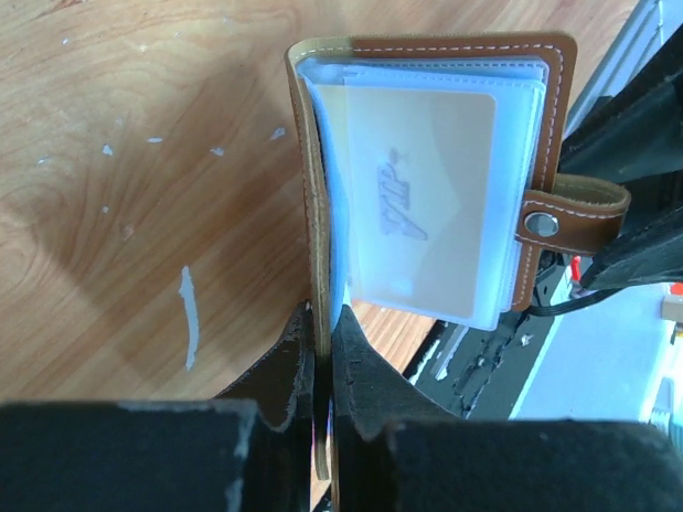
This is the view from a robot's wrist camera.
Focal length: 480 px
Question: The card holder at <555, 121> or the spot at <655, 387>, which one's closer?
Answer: The card holder at <555, 121>

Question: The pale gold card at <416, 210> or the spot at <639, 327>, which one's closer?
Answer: The pale gold card at <416, 210>

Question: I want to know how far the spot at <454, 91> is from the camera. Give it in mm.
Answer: 124 mm

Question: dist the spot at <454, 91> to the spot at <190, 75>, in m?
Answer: 0.079 m

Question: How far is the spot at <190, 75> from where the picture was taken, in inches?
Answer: 5.7 in

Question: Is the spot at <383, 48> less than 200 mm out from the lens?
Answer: Yep

